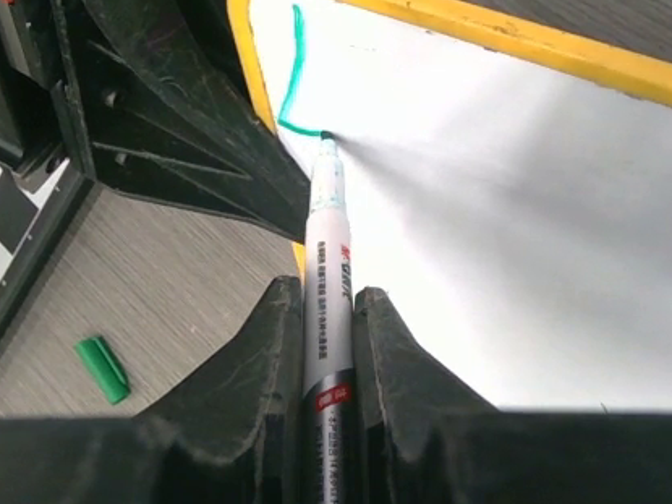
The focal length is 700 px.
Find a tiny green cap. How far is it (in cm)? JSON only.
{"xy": [94, 352], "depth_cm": 39.7}
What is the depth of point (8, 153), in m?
0.20
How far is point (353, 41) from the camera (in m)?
0.15
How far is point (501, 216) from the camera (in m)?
0.17
